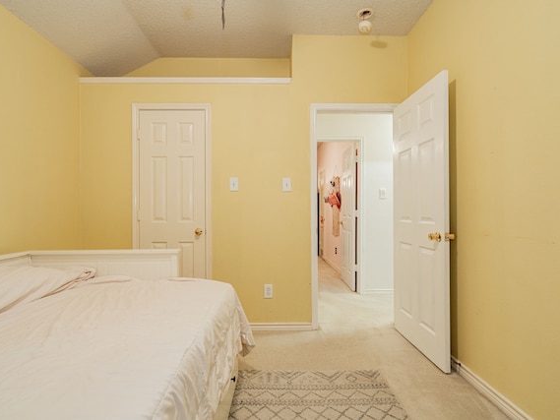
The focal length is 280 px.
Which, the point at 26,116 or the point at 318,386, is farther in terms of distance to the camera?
the point at 26,116

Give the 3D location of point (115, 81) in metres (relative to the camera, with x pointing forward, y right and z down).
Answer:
(2.60, -1.53, -1.20)

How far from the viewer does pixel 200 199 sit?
2626mm

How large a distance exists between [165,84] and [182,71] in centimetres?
49

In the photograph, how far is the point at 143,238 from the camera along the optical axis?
2.63m

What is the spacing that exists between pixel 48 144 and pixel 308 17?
7.84 ft

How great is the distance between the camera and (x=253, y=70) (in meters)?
3.03

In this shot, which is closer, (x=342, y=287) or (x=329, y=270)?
(x=342, y=287)

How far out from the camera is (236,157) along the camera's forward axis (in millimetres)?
2623

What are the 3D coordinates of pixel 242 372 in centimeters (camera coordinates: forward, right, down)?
(187, -25, 109)

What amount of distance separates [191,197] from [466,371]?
8.12 feet

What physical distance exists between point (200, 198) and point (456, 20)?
239 centimetres

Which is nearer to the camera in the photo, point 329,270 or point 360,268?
point 360,268

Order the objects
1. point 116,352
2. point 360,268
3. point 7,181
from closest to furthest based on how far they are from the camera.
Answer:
point 116,352 < point 7,181 < point 360,268

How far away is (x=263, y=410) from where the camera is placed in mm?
1505

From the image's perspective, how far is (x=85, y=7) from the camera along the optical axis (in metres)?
2.08

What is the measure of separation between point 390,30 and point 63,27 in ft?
8.92

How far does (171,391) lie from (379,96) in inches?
107

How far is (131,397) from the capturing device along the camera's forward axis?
622 millimetres

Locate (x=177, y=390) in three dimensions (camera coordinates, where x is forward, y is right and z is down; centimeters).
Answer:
(72, -26, 47)

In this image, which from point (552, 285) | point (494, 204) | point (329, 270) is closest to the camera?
point (552, 285)

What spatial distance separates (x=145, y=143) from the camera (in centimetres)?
262

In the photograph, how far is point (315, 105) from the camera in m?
2.61
